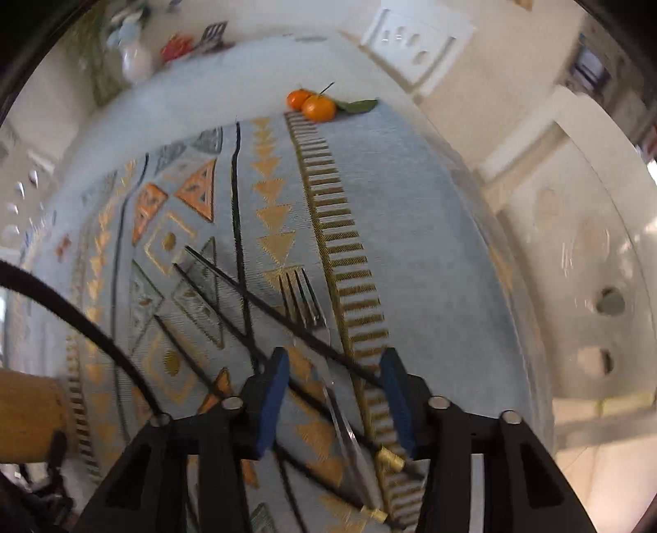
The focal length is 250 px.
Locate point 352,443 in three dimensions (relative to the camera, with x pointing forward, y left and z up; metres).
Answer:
(0.137, -0.014, -0.095)

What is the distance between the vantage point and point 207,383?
0.485ft

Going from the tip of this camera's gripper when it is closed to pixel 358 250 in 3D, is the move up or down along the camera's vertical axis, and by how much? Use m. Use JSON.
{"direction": "up", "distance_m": 0.065}

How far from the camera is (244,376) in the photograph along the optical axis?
15.0 centimetres

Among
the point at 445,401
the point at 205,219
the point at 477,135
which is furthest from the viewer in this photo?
the point at 477,135

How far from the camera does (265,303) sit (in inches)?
6.52

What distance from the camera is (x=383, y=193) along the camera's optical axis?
0.635ft

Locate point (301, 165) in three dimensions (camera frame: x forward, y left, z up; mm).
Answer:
(202, 26, 110)

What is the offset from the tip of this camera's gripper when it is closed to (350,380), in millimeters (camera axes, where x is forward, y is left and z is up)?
(20, -11, -19)

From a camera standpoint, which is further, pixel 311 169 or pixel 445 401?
pixel 311 169

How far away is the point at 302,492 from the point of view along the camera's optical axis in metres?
0.125

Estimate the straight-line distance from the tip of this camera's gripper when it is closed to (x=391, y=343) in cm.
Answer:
4.8

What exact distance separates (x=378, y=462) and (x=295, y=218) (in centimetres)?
18.1

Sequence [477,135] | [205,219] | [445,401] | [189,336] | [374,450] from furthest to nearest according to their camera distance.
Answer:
[477,135] → [205,219] → [189,336] → [374,450] → [445,401]

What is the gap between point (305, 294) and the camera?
167 mm

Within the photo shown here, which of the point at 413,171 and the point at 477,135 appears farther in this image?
the point at 477,135

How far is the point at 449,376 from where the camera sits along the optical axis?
0.493ft

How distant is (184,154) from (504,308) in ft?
1.158

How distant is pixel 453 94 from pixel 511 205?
0.212 m

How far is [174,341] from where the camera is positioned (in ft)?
0.510

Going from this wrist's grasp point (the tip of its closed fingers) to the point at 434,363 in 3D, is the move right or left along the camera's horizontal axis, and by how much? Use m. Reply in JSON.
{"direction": "right", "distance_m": 0.068}

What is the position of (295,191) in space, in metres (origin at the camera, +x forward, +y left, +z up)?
(0.193, 0.029, 0.081)

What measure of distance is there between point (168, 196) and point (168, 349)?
0.471 ft

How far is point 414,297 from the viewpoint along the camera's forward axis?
6.58 inches

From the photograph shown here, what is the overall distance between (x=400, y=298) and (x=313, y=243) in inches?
2.85

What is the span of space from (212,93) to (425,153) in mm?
345

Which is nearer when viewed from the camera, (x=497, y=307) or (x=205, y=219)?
(x=497, y=307)
